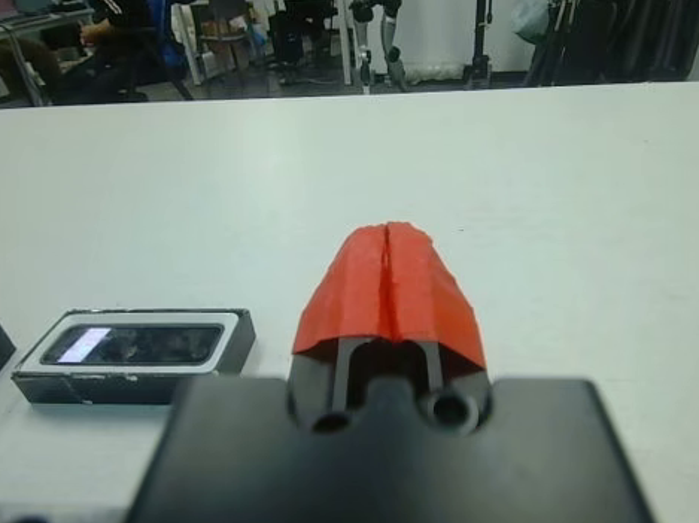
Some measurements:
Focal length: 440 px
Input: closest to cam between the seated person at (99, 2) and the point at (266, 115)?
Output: The point at (266, 115)
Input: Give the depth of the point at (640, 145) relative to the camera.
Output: 431 millimeters
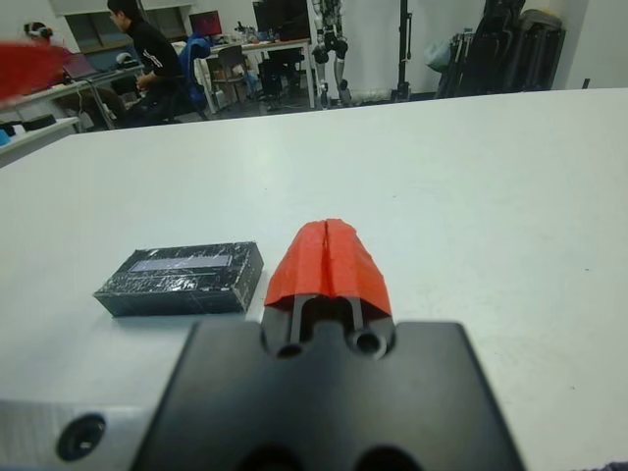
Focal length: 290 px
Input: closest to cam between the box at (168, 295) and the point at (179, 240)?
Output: The box at (168, 295)
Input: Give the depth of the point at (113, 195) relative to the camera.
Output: 411 millimeters
